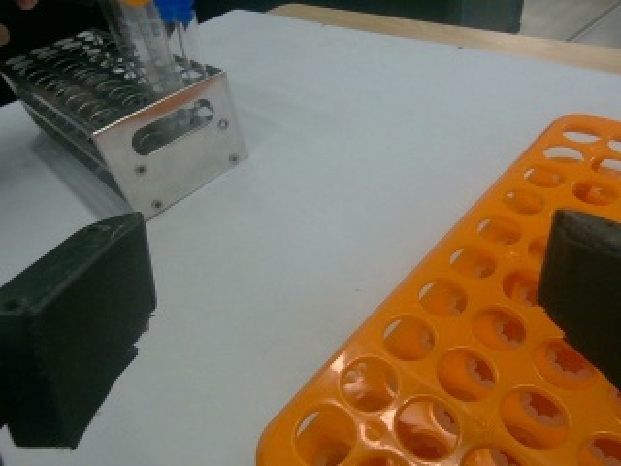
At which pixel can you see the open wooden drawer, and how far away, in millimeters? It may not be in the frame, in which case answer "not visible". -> not visible
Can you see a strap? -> Nope
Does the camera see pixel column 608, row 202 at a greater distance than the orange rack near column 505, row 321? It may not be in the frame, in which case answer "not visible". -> Yep
